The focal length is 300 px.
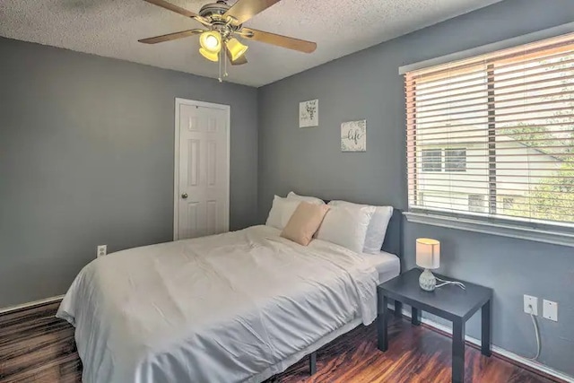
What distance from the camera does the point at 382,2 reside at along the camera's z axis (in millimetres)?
2057

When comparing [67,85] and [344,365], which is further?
[67,85]

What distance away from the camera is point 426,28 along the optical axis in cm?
242

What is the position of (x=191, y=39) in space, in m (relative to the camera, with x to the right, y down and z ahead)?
(-0.85, -1.36, 2.68)

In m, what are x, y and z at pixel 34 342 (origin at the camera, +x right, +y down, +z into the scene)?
(-1.87, 1.11, 2.22)

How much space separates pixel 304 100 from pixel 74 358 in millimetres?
3143

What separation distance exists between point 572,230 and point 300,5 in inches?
88.1

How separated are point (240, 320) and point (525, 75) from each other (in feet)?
7.53

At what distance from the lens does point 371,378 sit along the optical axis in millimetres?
1861

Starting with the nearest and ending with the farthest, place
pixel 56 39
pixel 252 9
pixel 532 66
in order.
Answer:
pixel 252 9
pixel 532 66
pixel 56 39

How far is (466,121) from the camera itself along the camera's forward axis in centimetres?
222

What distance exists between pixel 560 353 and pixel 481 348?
16.8 inches

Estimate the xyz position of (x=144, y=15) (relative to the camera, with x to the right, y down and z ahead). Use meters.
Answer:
(-1.05, -1.29, 2.21)

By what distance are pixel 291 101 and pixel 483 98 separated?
2.16m

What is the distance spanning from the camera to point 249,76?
147 inches

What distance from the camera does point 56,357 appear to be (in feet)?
6.72

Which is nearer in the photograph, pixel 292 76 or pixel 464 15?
pixel 464 15

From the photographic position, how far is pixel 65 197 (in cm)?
294

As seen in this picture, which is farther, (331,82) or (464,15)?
(331,82)

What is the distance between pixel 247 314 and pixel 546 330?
6.17 ft

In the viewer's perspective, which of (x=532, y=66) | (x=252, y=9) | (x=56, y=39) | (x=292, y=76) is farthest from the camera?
(x=292, y=76)

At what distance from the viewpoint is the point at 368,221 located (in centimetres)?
254

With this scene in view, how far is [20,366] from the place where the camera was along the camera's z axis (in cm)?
196
